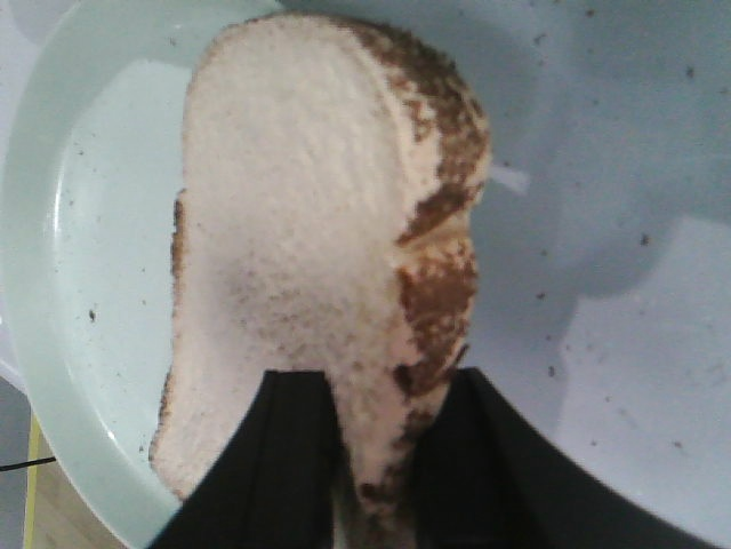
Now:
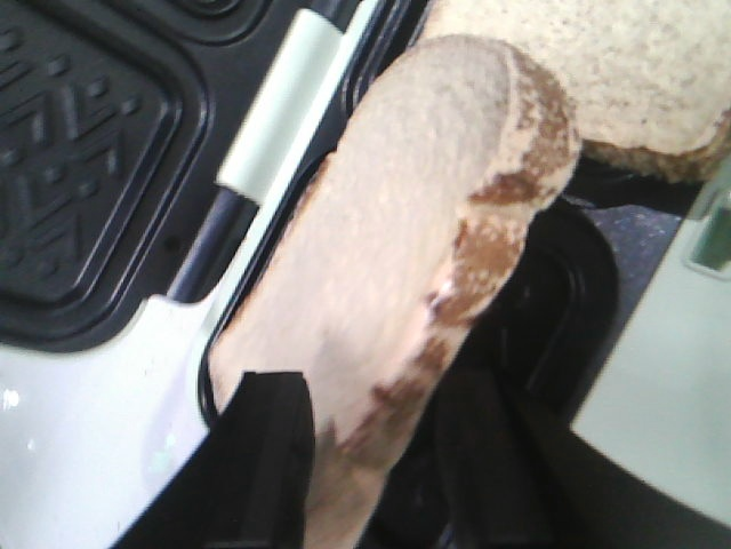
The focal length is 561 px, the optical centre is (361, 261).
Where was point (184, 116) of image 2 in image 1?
out of view
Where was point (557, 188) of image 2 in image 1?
moved
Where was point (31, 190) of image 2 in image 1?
out of view
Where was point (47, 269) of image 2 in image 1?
out of view
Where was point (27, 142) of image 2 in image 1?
out of view
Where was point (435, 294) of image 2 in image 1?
moved
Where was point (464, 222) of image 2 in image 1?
moved
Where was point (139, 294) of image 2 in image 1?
out of view
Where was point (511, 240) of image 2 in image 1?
moved
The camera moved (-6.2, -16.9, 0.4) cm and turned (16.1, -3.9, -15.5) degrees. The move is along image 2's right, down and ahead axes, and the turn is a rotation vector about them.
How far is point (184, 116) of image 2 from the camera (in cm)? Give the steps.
In image 1: out of view, so can't triangulate
Estimated depth ≈ 21.3 cm
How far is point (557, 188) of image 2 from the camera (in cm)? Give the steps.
In image 1: it moved, so can't triangulate
Estimated depth ≈ 10.2 cm
